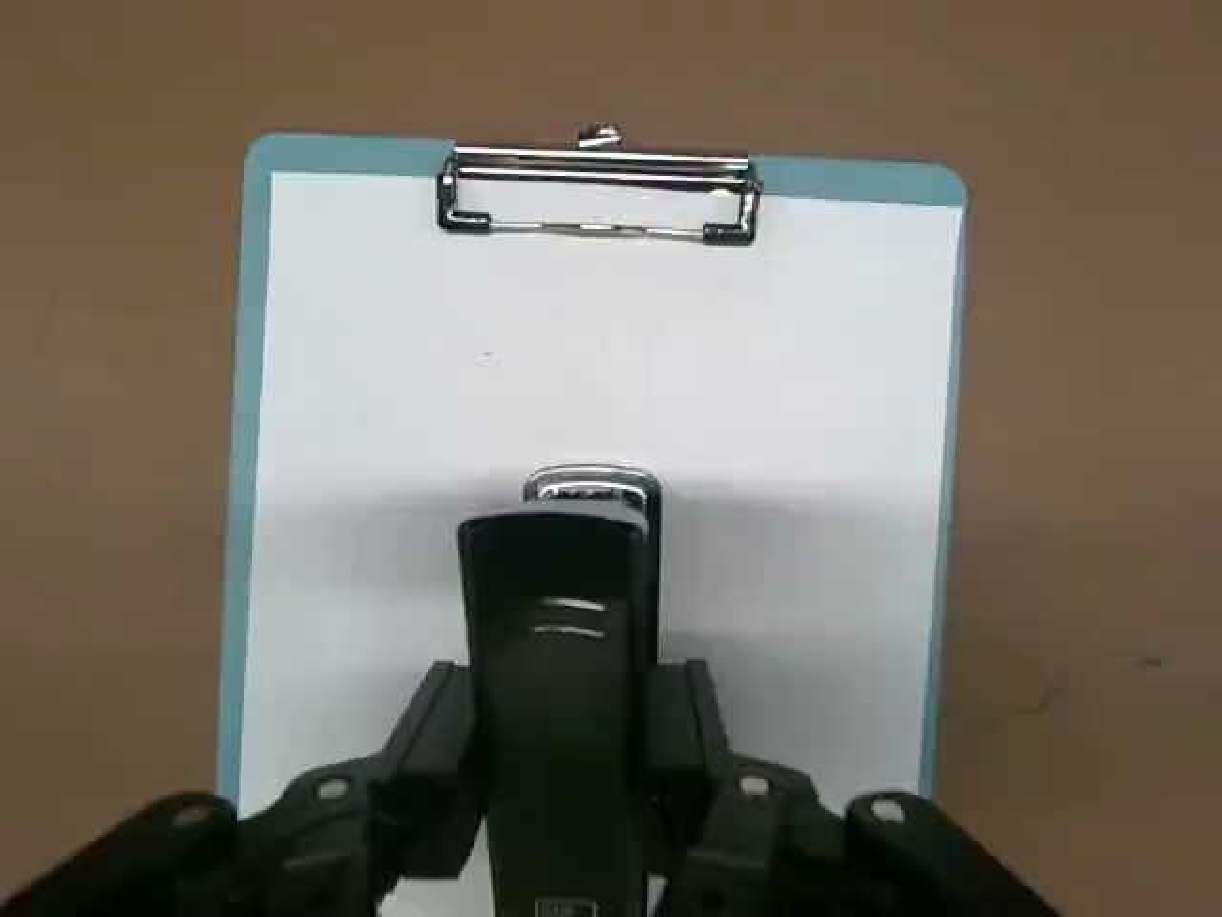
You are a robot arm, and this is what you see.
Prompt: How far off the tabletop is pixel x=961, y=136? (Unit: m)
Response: 0.000

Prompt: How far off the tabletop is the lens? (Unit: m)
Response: 0.227

